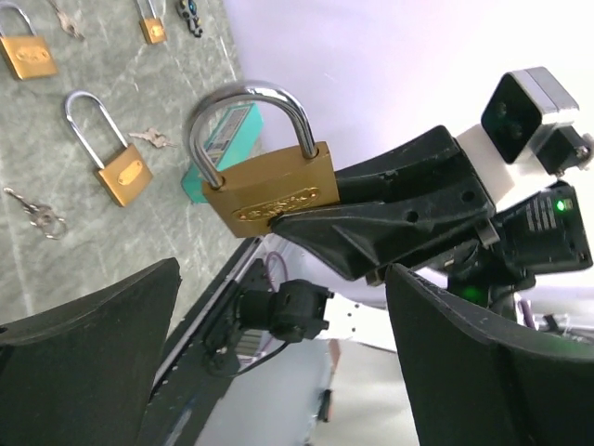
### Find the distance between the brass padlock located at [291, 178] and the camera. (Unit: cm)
approx. 18.7 cm

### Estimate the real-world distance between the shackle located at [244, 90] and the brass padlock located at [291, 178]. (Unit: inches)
approx. 2.2 in

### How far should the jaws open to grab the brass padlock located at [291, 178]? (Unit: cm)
approx. 5.7 cm

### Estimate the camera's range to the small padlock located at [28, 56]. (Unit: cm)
approx. 29.6 cm

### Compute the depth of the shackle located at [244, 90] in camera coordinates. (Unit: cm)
approx. 14.3 cm

